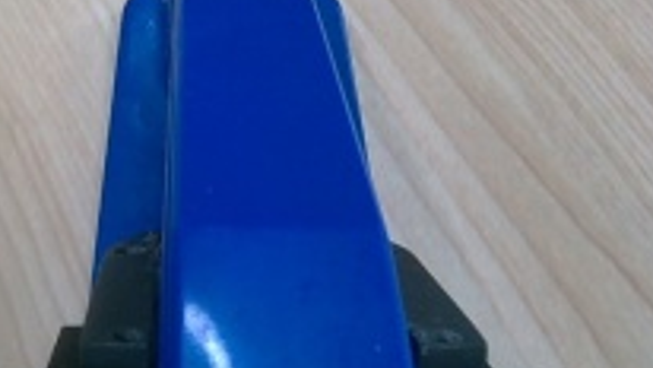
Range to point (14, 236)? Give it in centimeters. I'd say 13.2 cm.
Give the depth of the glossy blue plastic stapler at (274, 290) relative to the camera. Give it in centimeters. 7.8 cm or so.
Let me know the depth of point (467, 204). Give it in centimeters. Roughly 15.4 cm.
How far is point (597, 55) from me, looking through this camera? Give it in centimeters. The depth is 17.7 cm.
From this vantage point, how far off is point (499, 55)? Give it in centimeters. Depth: 17.2 cm.
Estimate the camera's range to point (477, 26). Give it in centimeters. That's 17.5 cm.
